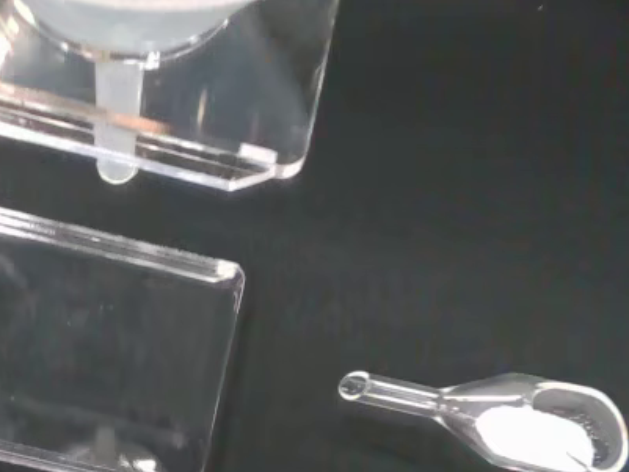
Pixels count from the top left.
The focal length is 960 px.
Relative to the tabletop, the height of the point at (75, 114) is 18 centimetres.
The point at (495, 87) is 0 centimetres above the tabletop.
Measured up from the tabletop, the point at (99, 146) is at 18 centimetres.
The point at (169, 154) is 18 centimetres above the tabletop.
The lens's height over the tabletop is 33 centimetres.
